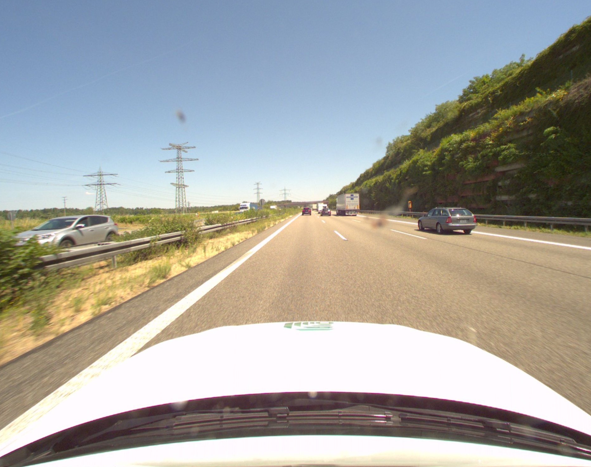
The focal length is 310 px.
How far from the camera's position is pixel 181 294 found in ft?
18.8

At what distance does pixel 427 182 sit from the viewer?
40710 millimetres

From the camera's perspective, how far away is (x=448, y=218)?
50.0ft

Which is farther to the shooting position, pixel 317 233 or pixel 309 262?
pixel 317 233

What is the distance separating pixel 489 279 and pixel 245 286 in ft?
16.2

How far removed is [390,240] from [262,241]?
5876 mm

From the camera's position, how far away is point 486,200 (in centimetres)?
2655

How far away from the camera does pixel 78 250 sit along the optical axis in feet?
21.3

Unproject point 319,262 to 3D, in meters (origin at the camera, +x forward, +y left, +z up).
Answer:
(8.68, -0.68, -0.78)

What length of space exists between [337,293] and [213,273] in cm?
337

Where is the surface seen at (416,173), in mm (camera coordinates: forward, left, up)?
(44626, -18066, 8934)

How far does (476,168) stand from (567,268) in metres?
24.3

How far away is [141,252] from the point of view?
8.95 metres

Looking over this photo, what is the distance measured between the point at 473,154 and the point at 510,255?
76.8 ft

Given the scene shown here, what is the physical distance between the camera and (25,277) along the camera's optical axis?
5.21 m

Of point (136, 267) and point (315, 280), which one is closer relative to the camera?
point (315, 280)

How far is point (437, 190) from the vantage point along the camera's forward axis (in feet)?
117

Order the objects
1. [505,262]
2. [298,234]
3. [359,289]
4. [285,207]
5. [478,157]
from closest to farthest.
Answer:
[359,289] < [505,262] < [298,234] < [478,157] < [285,207]

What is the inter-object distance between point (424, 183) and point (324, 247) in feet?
109

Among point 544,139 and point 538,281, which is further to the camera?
point 544,139

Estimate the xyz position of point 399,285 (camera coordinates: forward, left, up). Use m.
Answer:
(5.88, -1.98, -0.97)

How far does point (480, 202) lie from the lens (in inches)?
1084

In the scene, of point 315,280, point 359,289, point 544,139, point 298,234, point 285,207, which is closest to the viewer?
point 359,289
